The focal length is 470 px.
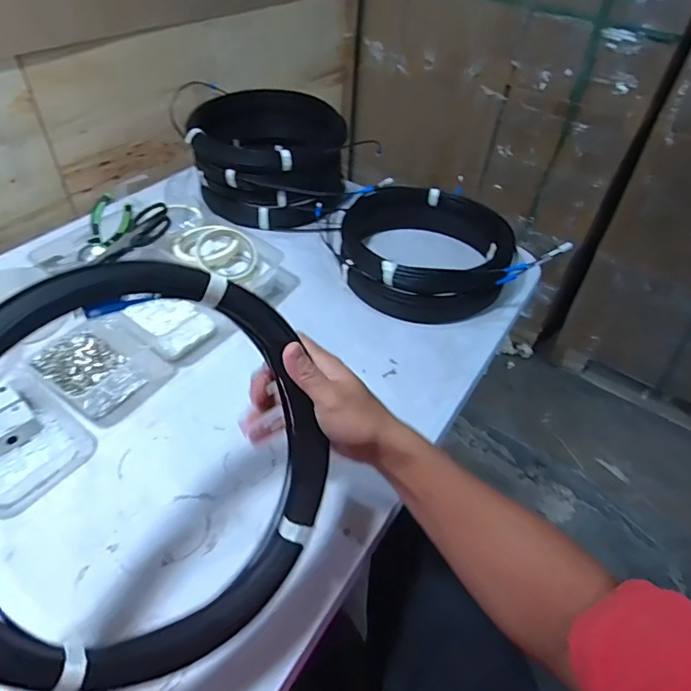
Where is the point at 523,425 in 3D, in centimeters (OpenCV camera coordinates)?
(54.4, 23.8, 147.7)

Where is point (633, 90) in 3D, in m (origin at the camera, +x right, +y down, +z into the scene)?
(0.652, -0.581, 1.043)

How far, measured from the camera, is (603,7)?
1.036 metres

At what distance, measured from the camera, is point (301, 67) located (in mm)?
1453

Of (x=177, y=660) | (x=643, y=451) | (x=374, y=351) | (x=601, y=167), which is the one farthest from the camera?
(x=643, y=451)

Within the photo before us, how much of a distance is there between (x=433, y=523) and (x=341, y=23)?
146.3 centimetres

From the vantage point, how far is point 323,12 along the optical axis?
1347 mm

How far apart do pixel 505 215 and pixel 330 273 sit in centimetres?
84.3

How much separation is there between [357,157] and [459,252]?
93.5 centimetres

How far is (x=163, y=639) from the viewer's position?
34.6 cm

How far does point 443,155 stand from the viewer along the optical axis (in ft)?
4.722

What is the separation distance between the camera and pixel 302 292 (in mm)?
769

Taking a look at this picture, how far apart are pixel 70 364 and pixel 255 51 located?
2.854 feet

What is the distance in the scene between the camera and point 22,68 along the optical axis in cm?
77.3

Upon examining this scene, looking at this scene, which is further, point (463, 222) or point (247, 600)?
point (463, 222)

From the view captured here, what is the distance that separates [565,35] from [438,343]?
0.879 metres

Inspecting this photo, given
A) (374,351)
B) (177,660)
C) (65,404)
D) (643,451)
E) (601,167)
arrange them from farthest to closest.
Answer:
(643,451) → (601,167) → (374,351) → (65,404) → (177,660)

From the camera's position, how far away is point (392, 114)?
57.51 inches

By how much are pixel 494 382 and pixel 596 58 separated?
3.081 ft

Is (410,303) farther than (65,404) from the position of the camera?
Yes

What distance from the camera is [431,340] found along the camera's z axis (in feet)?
2.296

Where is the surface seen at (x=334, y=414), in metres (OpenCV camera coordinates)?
(-0.009, 0.053, 0.382)
